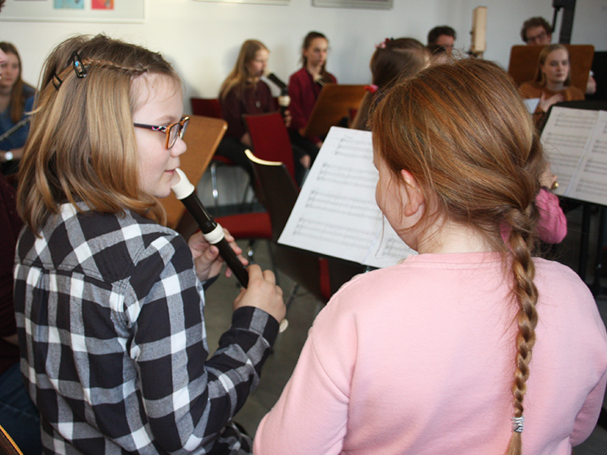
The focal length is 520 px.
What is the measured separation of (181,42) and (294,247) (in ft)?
10.9

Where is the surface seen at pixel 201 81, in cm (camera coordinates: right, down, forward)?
(-85, -122, 427)

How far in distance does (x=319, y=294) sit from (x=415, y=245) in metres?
1.15

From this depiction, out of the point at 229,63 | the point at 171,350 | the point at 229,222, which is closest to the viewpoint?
the point at 171,350

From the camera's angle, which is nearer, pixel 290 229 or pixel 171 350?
pixel 171 350

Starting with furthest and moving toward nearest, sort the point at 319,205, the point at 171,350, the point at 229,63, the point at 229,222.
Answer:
the point at 229,63
the point at 229,222
the point at 319,205
the point at 171,350

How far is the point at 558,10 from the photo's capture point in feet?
16.8

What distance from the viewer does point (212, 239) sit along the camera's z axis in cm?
109

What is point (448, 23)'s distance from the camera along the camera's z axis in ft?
17.0

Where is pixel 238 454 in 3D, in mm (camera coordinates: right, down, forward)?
(-118, 411, 929)

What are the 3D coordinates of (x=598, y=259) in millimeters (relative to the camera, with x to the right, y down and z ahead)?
(1419, 153, 2543)

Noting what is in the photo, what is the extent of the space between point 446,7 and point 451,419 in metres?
5.28

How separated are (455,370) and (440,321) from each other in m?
0.06

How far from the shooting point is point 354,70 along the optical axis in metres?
4.88

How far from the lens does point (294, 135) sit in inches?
172

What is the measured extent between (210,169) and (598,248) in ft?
9.02

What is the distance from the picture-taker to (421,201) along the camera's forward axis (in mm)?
663

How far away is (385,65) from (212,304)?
1.50 meters

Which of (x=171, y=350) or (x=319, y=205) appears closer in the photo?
(x=171, y=350)

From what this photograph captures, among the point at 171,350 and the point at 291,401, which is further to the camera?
the point at 171,350

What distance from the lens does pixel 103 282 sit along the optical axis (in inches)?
28.7

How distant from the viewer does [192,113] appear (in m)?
4.22

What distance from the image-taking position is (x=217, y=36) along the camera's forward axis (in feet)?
13.8
